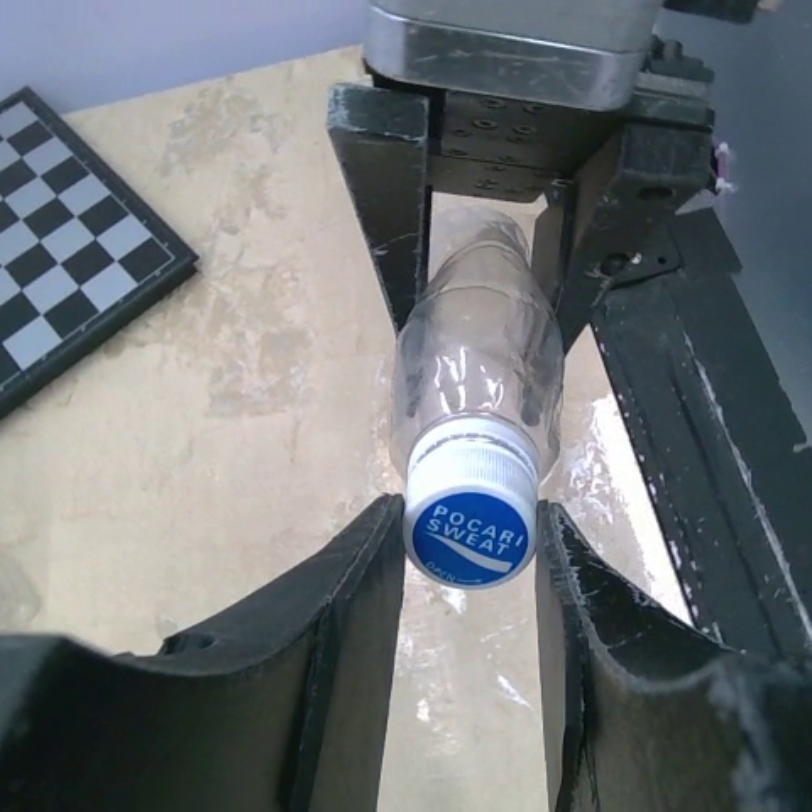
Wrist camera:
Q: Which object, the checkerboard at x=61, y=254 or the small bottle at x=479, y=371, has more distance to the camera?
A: checkerboard
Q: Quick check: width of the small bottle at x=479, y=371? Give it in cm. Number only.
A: 4.7
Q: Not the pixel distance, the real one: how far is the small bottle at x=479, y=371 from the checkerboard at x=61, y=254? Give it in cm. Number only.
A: 54.1
